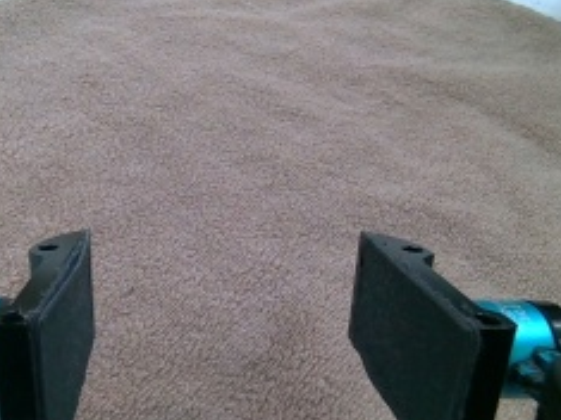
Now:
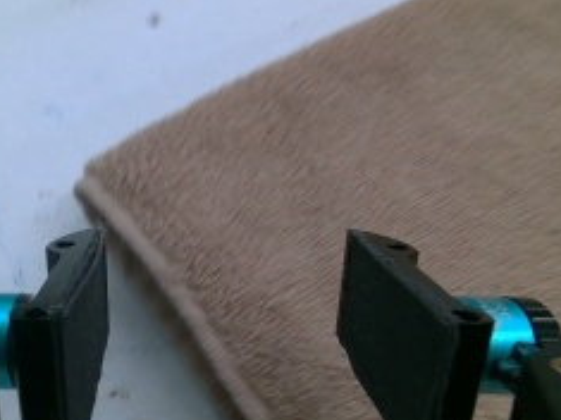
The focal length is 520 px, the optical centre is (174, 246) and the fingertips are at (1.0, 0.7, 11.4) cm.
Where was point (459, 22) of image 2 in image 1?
[31, 6]
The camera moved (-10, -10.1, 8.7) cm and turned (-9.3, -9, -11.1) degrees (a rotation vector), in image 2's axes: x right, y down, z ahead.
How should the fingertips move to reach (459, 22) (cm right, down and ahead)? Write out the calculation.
Match in image 1: (31, 6)
Lens distortion: small
Without the rotation = (31, 6) rotated by (9.3, 9, 11.1) degrees = (166, -115)
Disparity in x = 166 - 459 = -293 px
Pixels from centre = 166 - 174 = -8 px
Depth = (focal length · move right - pixels from centre · move ahead) / disparity = (520 · (-10) - (-8) · 8.7) / (-293) = (-5200 - (-69.6)) / (-293) = -5130.4 / (-293) = 17.5 cm
Right of the camera = (x - centre x) · depth / focal length = (459 - 174) · 17.5 / 520 = 9.6 cm
Down from the camera = (y - centre y) · depth / focal length = (22 - 246) · 17.5 / 520 = -7.5 cm
From the fingertips = (right, down, depth) - fingertips = (9.6, -7.5, 17.5) - (1.0, 0.7, 11.4) = (8.6, -8.2, 6.1) cm
If I closed now, would that point be between the fingertips? no
